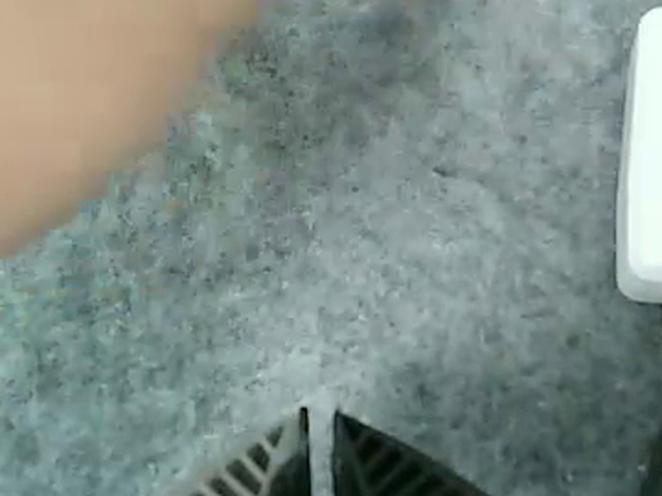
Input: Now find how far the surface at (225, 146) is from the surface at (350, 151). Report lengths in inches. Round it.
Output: 1 in
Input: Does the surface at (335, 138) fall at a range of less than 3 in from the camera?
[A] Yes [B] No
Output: [B]
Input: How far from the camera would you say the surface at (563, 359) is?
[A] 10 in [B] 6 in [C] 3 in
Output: [B]
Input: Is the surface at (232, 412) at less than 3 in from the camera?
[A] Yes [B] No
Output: [B]
